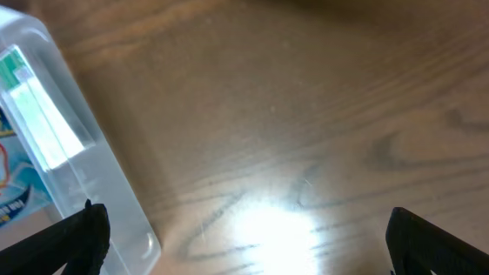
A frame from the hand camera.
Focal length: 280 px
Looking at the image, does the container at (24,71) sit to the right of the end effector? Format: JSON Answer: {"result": false}
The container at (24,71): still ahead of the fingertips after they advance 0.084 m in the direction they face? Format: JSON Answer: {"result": true}
